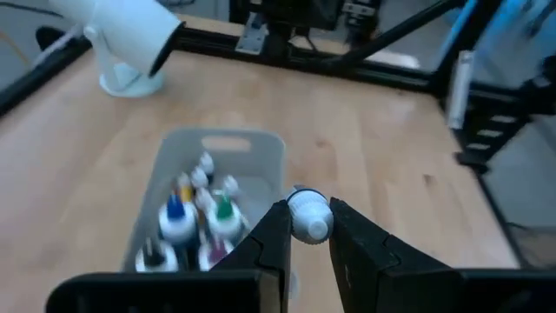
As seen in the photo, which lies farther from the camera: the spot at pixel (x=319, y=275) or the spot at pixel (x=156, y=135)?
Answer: the spot at pixel (x=156, y=135)
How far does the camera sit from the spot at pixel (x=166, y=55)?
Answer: 18.8 inches
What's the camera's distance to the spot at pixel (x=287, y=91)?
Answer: 22.5 inches
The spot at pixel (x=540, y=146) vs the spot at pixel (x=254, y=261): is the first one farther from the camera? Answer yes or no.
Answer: yes
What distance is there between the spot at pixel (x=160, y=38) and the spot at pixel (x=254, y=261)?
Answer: 17.5 inches
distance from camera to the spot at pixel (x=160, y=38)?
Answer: 16.4 inches
